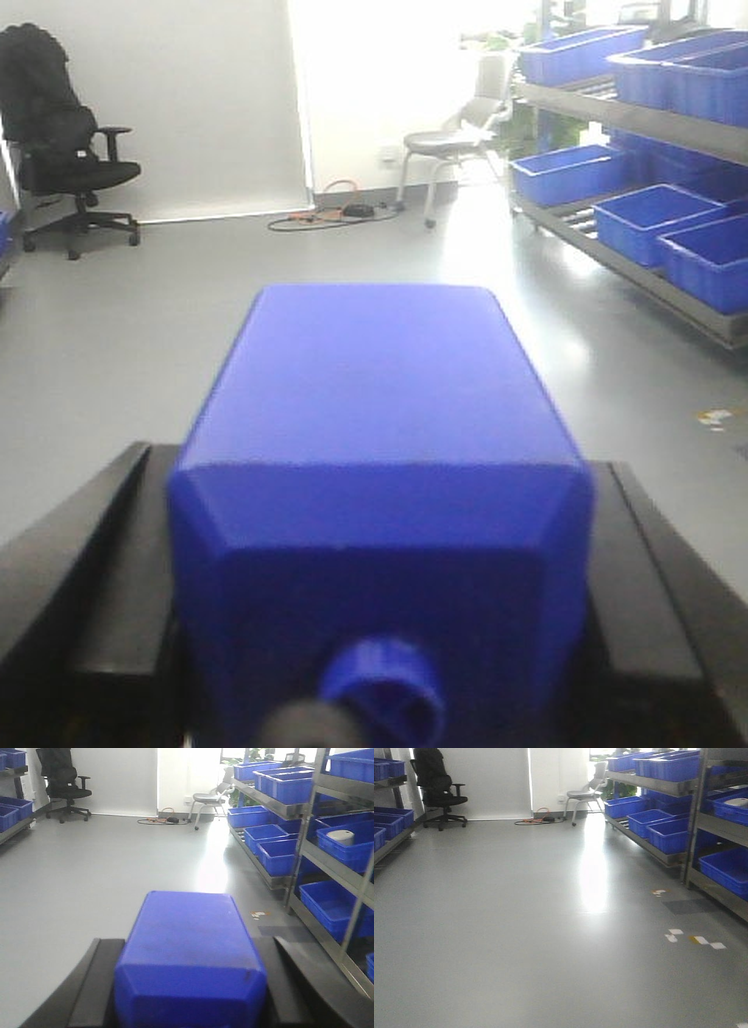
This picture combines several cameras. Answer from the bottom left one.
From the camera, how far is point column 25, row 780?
11.5ft
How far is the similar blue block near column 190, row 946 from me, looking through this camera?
0.3ft
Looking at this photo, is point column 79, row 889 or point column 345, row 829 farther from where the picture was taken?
point column 79, row 889
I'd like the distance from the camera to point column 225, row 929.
0.3ft
